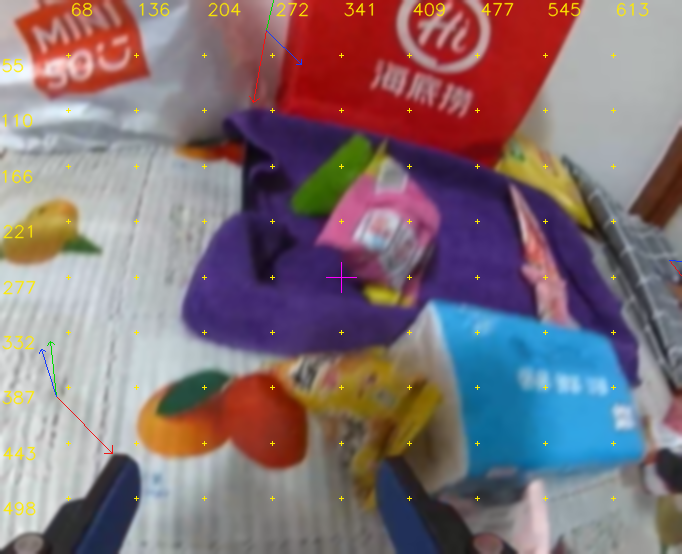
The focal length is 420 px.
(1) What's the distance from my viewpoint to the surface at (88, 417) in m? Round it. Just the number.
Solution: 0.16
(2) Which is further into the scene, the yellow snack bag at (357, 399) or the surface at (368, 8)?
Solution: surface at (368, 8)
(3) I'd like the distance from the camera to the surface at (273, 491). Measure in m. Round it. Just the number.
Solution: 0.17
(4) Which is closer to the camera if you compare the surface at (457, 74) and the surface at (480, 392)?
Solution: surface at (480, 392)
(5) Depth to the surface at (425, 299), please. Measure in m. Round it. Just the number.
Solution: 0.28
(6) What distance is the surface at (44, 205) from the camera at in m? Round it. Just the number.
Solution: 0.24
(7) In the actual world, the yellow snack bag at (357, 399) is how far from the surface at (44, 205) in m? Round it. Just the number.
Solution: 0.25
